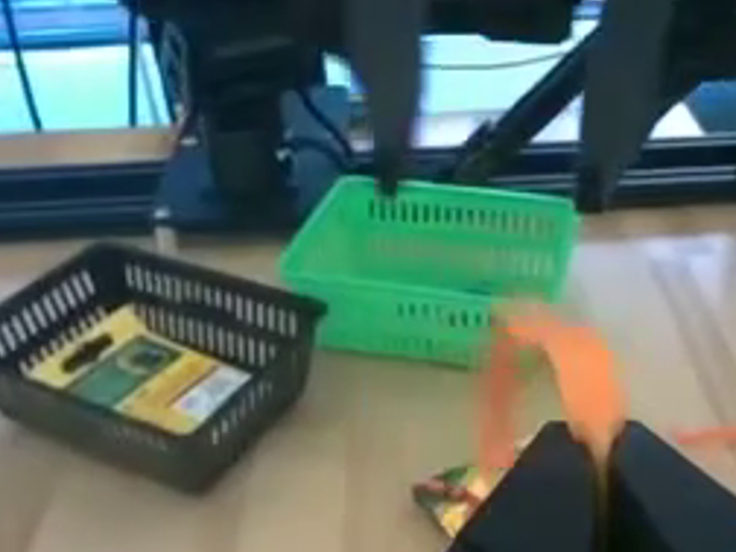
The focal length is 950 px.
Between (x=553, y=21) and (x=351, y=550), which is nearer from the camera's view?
(x=553, y=21)

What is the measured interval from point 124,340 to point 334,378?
0.12m

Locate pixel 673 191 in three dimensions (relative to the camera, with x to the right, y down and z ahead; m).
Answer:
(0.219, -0.061, 0.657)

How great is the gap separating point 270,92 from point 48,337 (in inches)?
8.09

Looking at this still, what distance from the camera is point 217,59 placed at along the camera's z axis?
57.9cm

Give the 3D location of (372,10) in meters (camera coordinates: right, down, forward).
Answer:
(0.001, -0.042, 0.154)

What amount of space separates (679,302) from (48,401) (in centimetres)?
35.3

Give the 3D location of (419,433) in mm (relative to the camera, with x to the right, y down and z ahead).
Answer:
(27, 81, 482)

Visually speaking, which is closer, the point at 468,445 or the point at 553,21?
the point at 553,21

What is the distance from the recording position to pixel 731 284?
569mm

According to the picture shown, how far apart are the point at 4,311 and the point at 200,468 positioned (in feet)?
0.47

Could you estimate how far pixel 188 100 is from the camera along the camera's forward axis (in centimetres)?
60.6

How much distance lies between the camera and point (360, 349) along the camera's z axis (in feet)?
1.76

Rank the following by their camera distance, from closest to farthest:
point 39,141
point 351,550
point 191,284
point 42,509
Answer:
point 351,550, point 42,509, point 191,284, point 39,141

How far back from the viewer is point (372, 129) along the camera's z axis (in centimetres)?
14.2

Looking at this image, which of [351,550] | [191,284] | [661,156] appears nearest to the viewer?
[351,550]

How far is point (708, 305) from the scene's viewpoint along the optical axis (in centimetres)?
55.3

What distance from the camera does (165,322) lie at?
1.802 ft

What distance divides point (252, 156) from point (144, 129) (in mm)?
193

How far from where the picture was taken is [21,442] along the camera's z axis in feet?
1.65

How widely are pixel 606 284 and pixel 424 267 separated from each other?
0.12m

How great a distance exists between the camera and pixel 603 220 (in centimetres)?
64.6

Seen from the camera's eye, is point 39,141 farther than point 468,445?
Yes
